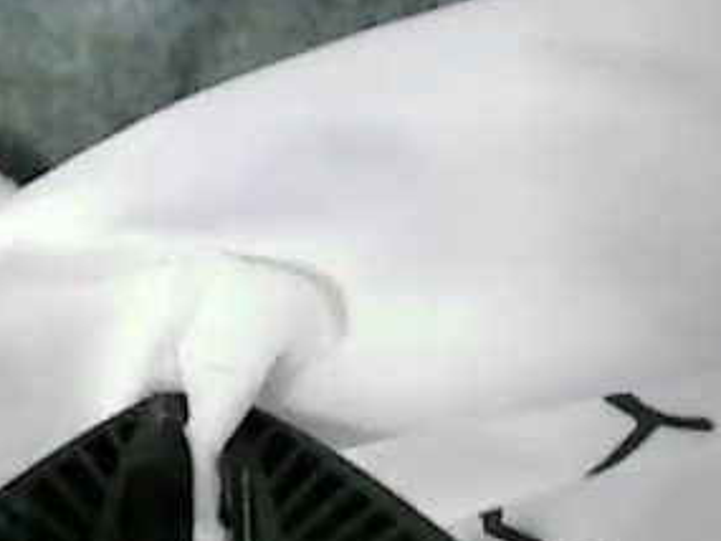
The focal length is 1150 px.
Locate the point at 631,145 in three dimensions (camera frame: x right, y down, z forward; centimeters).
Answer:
(2.7, -1.3, 12.1)

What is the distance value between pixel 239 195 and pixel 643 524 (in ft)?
0.204

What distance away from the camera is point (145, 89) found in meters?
0.122

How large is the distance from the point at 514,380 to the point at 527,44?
0.125 ft

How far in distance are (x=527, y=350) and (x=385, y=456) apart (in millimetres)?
21

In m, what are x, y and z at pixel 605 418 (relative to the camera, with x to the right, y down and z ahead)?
(0.027, 0.017, 0.134)

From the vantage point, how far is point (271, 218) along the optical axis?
0.397 ft

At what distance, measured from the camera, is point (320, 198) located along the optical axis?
0.394 ft

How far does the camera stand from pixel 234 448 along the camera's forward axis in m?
0.124

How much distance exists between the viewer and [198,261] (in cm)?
12.3

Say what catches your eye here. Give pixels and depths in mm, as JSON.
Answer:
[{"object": "white shirt", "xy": [605, 180], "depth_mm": 122}]

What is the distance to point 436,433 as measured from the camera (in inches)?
5.28

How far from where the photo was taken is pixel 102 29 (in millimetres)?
120

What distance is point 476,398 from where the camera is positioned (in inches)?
5.21

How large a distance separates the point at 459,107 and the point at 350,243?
0.018 meters
